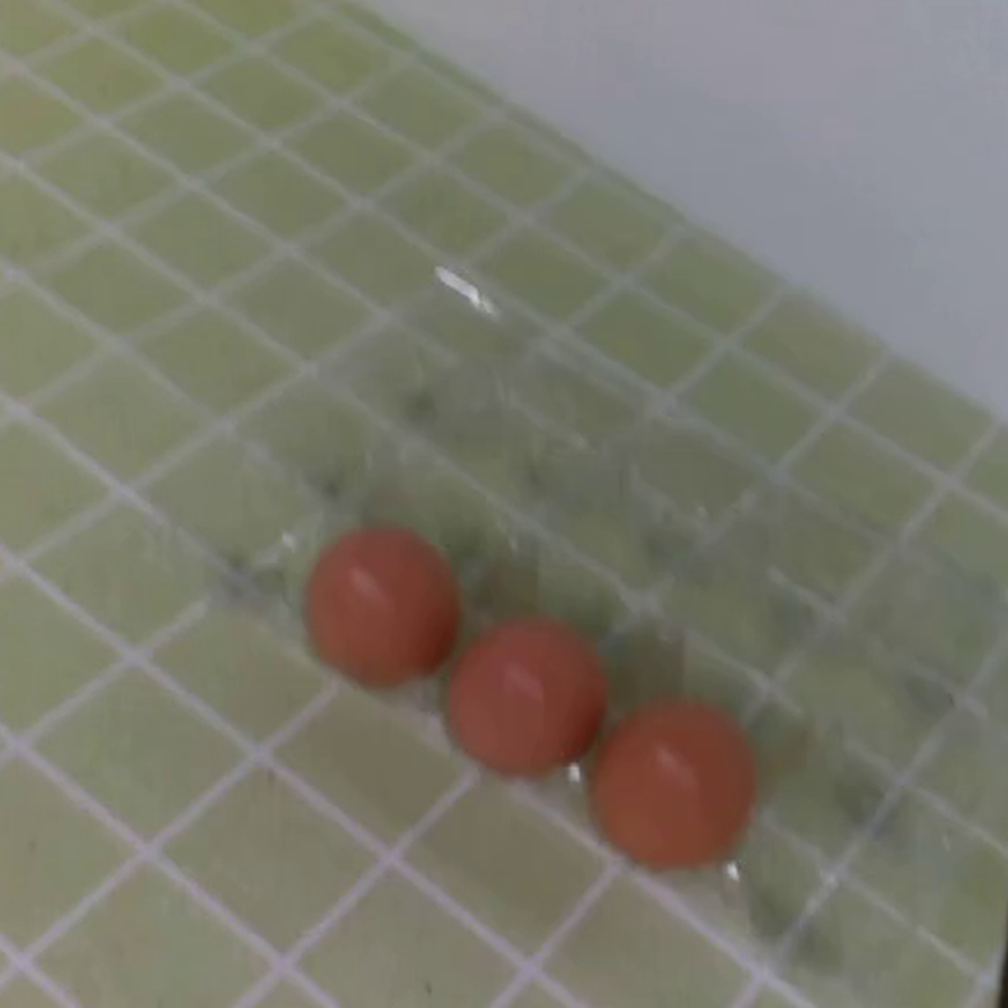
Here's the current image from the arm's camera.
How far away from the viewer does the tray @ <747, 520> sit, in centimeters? About 47.6 centimeters.
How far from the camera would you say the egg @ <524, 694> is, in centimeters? About 36.0 centimeters.
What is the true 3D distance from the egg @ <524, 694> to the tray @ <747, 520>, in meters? About 0.146 meters.
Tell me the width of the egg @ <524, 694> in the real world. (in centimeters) About 4.3 centimeters.
